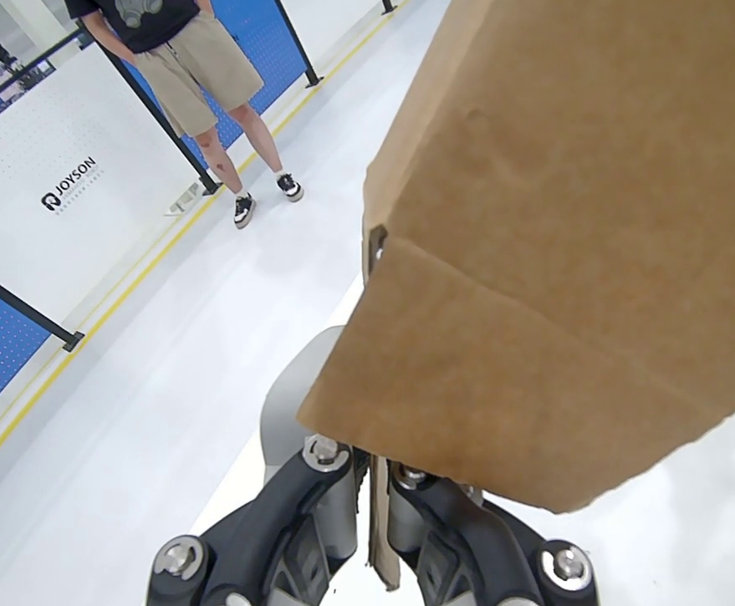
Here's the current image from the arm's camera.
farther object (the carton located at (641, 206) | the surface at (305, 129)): The surface at (305, 129).
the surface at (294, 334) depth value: 1.6 m.
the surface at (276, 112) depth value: 3.4 m.
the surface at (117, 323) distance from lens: 2.3 m.
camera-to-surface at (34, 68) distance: 2.2 m.
